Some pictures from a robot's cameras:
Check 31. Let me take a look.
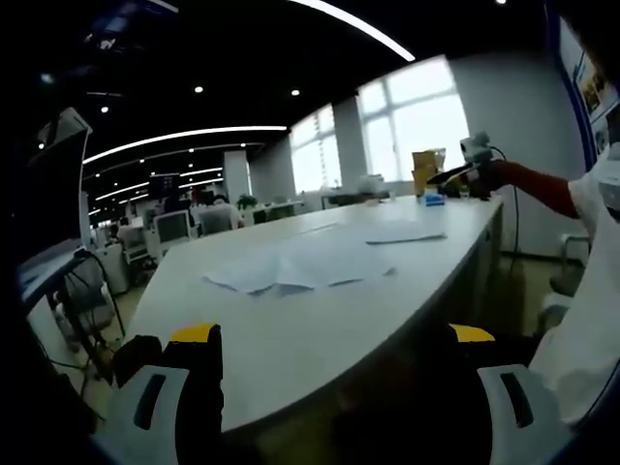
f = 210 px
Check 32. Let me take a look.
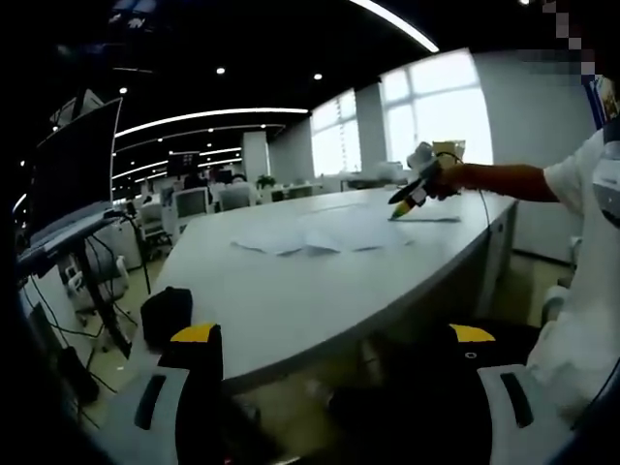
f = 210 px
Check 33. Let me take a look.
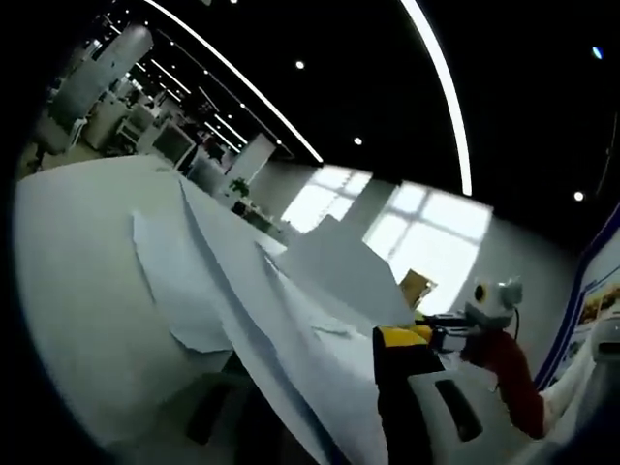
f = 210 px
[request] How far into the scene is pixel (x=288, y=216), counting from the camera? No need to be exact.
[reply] 4.7 m
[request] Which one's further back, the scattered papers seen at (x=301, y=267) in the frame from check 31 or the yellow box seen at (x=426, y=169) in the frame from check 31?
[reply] The yellow box
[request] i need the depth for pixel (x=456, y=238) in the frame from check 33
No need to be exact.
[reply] 2.4 m
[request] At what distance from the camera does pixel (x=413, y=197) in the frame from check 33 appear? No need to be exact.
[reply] 3.2 m
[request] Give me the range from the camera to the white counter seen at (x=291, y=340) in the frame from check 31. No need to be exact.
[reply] 0.2 m
